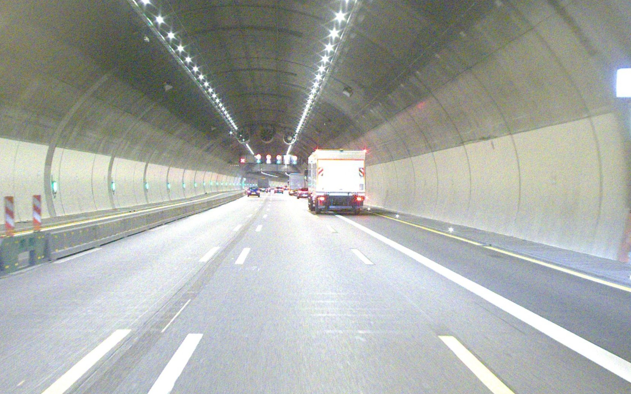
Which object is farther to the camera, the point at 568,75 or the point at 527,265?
the point at 568,75

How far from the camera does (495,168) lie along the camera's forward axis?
1768 inches

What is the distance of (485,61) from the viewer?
36734mm

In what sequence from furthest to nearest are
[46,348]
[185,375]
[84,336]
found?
[84,336] > [46,348] > [185,375]

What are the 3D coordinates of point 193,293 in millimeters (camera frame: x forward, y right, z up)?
(18004, -1680, -1332)

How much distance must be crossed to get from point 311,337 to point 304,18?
37702mm

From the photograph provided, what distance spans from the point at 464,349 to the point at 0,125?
3221 cm

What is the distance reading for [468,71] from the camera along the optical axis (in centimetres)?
4040

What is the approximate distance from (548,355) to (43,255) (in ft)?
45.4

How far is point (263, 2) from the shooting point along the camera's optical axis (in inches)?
1866

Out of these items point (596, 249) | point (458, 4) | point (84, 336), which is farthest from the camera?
point (458, 4)

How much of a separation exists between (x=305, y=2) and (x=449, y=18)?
11393mm

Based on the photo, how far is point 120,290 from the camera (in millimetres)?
18844

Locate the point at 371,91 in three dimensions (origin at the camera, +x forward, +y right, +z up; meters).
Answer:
(67.02, 2.89, 5.39)

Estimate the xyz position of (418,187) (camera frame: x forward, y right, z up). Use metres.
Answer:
(72.21, 5.69, 0.52)

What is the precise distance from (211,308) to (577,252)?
14953 millimetres

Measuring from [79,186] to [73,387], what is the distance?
51.2 metres

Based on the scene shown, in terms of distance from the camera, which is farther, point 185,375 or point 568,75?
point 568,75

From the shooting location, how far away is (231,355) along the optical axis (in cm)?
1185

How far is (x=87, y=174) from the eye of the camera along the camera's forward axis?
62.6 meters

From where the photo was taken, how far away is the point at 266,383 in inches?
396

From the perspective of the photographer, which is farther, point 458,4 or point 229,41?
point 229,41

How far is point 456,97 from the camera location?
46458 millimetres
